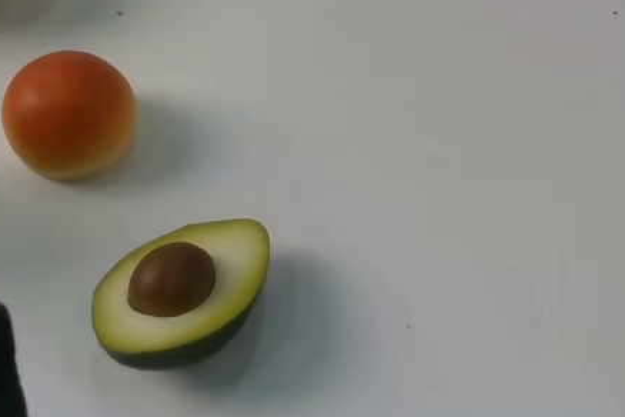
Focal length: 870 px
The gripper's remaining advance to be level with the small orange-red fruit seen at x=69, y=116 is 28.5 centimeters.
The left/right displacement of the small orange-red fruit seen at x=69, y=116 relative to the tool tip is 11.7 centimeters left.
